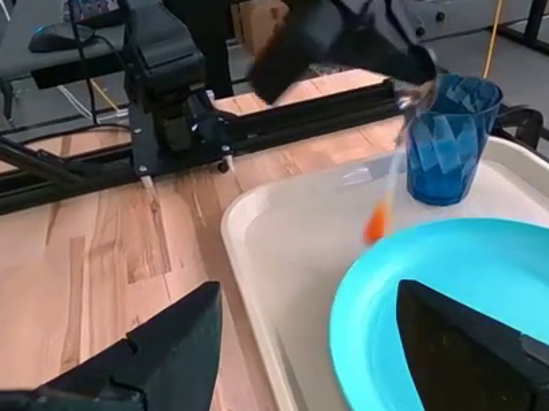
> If this photo were flipped left to right, which half would the blue cup appear in, left or right?
Left
> The blue cup sits toward which compass direction, east or west, if this photo was taken with the camera level and looking south?
West
